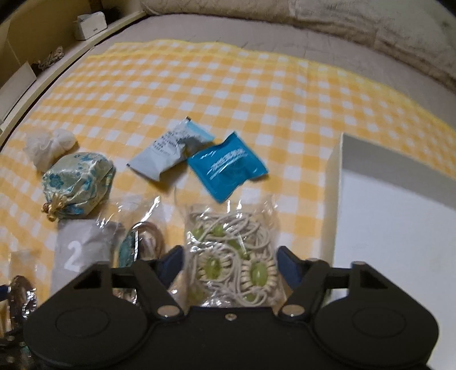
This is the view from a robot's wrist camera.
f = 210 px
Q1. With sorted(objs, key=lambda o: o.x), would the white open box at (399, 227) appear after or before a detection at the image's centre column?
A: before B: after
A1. B

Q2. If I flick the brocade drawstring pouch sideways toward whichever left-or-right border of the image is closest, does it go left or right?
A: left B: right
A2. A

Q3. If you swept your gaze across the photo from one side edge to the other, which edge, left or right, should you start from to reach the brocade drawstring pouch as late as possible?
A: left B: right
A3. B

